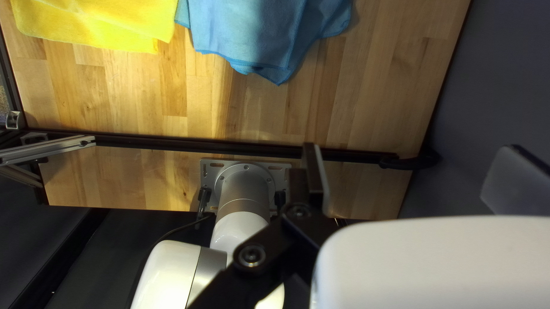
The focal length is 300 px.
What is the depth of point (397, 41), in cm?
54.2
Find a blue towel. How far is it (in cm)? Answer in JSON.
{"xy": [262, 34], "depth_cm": 49.4}
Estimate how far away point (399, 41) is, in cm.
54.3
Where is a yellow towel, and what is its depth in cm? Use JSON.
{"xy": [123, 25], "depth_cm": 49.1}
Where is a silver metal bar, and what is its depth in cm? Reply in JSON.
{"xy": [16, 154], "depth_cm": 47.3}
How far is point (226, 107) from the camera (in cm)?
56.6
